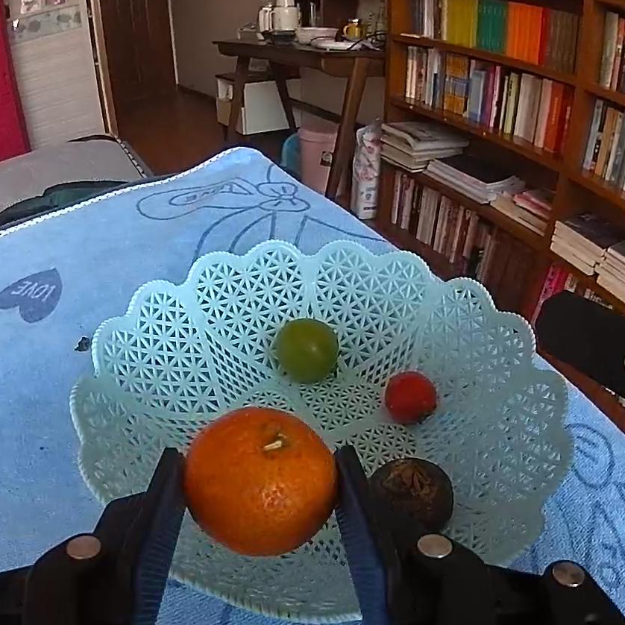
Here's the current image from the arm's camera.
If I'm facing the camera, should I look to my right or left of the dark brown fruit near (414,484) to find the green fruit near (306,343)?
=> right
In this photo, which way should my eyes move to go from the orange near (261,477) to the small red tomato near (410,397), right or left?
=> right
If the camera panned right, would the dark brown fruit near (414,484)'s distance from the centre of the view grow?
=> no
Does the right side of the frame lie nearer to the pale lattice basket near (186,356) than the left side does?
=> no
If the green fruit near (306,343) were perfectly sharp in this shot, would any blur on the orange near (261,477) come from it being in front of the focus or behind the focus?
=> in front of the focus
